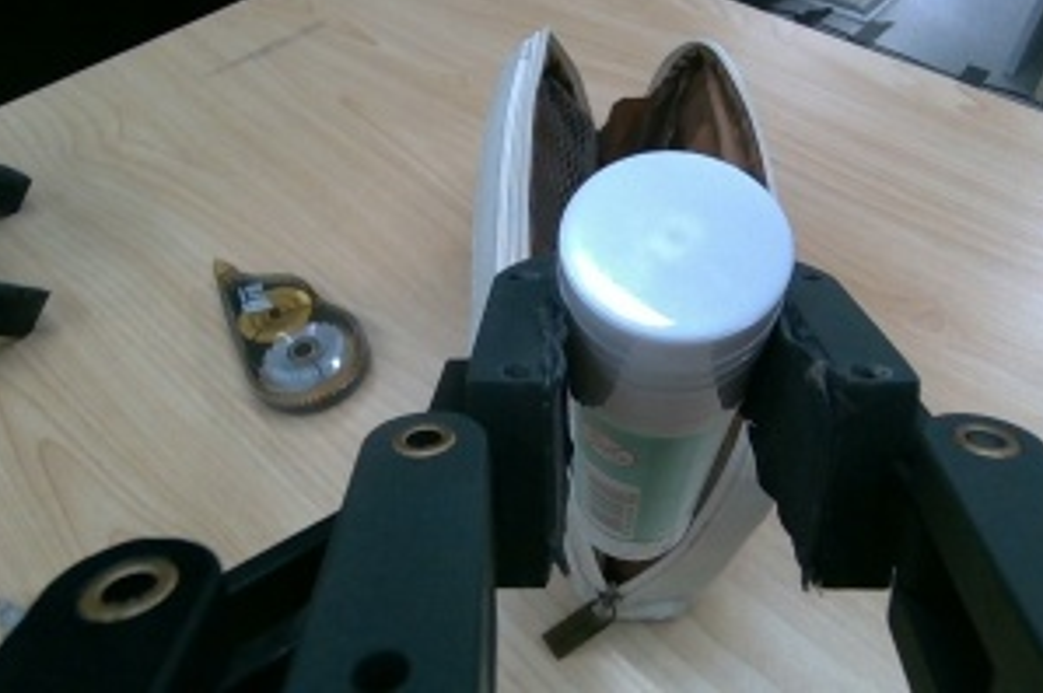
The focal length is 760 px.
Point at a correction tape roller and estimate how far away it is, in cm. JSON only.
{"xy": [295, 334], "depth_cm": 31.9}
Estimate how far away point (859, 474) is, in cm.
7.6
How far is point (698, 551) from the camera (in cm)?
20.9
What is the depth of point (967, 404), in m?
0.30
